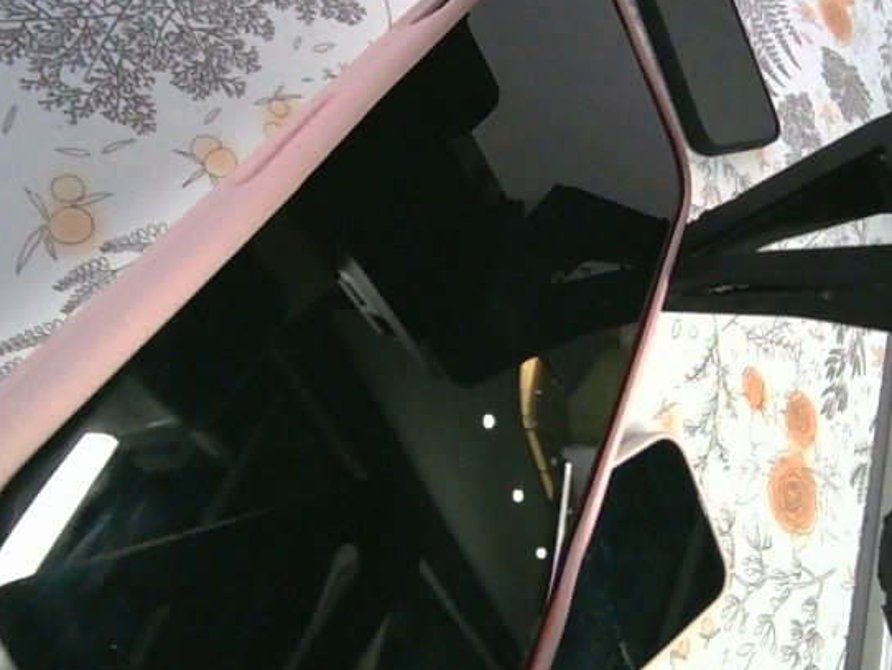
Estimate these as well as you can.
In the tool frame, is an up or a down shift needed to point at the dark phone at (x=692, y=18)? It's up.
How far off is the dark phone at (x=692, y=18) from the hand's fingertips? Estimated at 35.8 centimetres.
